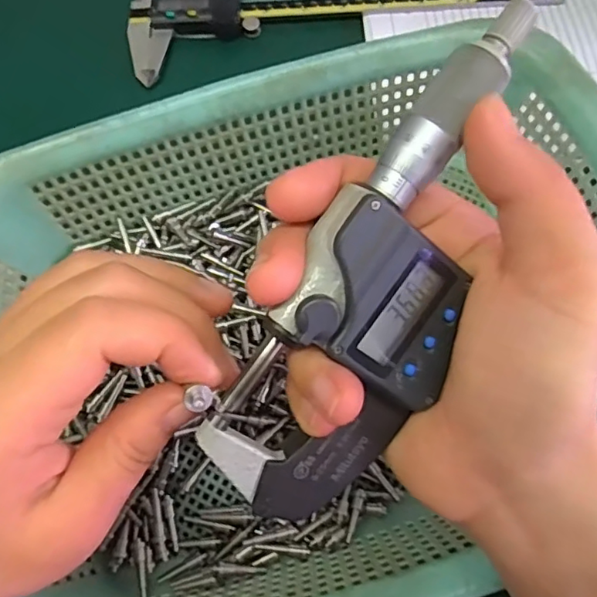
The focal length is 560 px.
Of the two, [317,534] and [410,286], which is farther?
[317,534]

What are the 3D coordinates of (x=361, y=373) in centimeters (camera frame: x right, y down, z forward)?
(1.7, 2.1, 15.6)

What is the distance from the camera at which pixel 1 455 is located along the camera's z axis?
0.462 ft

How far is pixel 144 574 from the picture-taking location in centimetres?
25.0

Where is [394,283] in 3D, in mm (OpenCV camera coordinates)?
(26, -4, 151)

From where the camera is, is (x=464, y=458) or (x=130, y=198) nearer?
(x=464, y=458)

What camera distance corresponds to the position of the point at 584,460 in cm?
14.0

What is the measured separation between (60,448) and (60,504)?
15 mm

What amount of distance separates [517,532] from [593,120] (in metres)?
0.175

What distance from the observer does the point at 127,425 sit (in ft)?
0.535

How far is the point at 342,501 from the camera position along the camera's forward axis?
0.258m

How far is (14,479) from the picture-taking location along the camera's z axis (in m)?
0.146

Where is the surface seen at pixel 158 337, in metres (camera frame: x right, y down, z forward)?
(-0.037, 0.010, 0.151)

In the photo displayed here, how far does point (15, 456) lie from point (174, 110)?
0.564ft

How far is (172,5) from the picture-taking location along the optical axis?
368mm

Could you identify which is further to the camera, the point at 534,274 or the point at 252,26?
the point at 252,26

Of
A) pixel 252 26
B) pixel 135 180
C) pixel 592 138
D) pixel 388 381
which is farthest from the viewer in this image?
pixel 252 26

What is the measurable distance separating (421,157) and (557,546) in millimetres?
111

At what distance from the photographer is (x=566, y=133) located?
248mm

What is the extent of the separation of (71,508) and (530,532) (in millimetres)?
126

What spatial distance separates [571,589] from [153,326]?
135 millimetres

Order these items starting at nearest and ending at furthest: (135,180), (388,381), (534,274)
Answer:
1. (534,274)
2. (388,381)
3. (135,180)

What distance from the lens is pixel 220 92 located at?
0.258m
